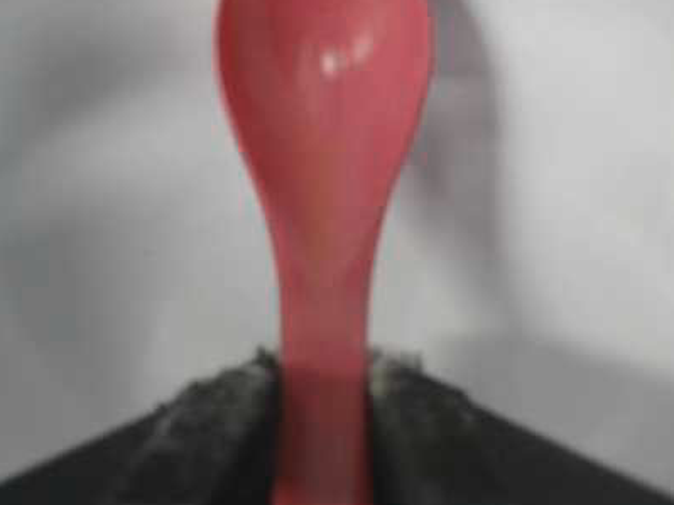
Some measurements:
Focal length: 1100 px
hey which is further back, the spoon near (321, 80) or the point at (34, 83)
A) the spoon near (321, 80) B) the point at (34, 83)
B
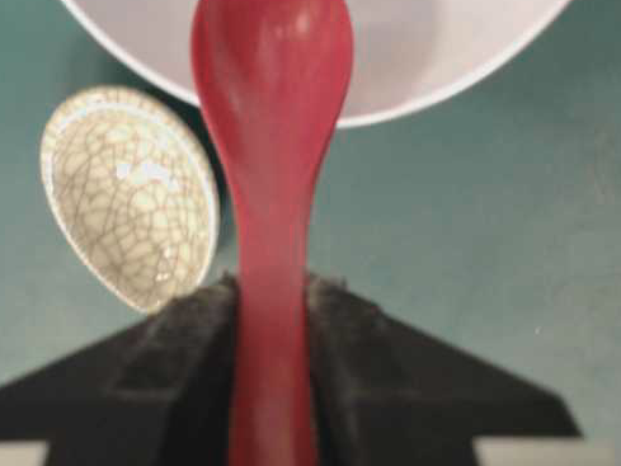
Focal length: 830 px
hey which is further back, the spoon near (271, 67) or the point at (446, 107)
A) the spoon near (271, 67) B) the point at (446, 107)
B
